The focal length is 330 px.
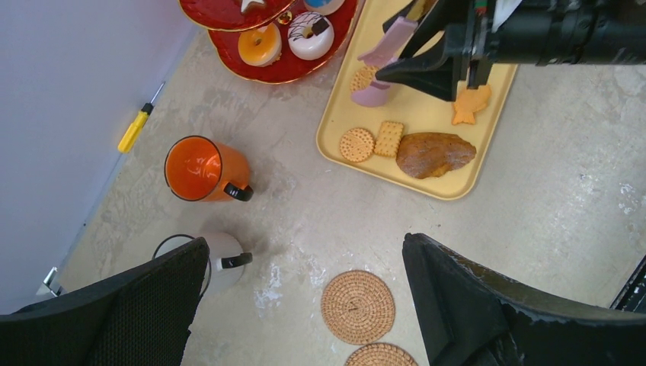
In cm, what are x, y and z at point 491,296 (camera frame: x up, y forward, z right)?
(-2.6, 7.7, 3.9)

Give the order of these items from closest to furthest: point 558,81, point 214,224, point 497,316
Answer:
point 497,316 → point 558,81 → point 214,224

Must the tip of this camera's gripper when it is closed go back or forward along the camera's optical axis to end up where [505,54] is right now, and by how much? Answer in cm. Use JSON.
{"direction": "forward", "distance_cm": 8.0}

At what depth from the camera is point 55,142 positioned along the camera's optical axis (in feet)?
1.589

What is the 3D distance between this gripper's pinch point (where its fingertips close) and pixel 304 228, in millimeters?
329

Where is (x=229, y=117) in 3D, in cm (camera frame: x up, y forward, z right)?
(11.0, 52.0, -15.6)

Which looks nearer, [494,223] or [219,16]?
[219,16]

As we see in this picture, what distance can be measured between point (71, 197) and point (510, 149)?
0.686m

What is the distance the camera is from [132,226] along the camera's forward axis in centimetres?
54.8

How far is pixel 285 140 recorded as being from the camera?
493mm

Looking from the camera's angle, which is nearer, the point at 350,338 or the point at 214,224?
the point at 350,338

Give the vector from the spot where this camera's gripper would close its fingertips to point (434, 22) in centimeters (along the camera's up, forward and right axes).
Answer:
(16.1, 12.2, 9.6)

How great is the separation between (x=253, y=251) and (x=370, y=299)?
0.185 meters

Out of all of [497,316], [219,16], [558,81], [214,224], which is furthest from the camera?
[214,224]

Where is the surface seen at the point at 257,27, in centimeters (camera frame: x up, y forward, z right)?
(18.4, 37.8, -8.1)

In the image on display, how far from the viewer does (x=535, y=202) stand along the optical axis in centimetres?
40.5

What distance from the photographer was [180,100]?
1.789 ft

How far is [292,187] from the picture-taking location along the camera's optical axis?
485mm

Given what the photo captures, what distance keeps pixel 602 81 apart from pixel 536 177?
13.9 cm

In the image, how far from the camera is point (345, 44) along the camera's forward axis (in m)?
0.483

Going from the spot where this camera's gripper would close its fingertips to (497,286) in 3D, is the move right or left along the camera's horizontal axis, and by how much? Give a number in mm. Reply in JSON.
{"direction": "right", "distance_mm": 52}

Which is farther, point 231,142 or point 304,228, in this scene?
point 231,142

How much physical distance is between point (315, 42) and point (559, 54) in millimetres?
315

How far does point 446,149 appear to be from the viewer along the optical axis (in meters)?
0.417

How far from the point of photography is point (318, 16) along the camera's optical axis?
0.462 m

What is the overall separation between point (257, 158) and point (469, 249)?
0.325m

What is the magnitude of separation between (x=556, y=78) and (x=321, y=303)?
1.397ft
